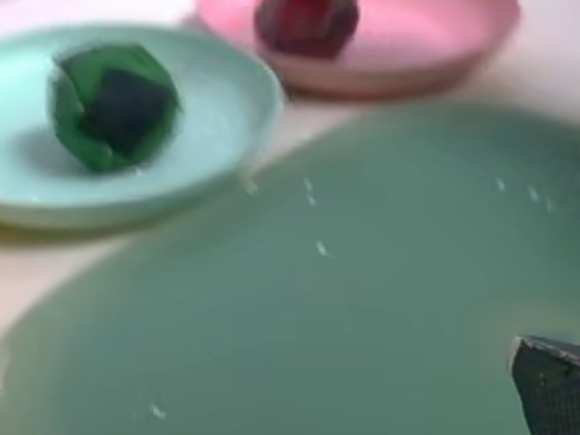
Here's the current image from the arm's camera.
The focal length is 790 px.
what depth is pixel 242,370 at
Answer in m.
0.264 m
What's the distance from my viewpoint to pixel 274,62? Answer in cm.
44.3 cm
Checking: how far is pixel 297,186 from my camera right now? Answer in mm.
363 mm
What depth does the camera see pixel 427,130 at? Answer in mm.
411 mm
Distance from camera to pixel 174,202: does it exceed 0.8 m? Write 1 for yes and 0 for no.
0
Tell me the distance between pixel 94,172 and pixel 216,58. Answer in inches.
4.3 in
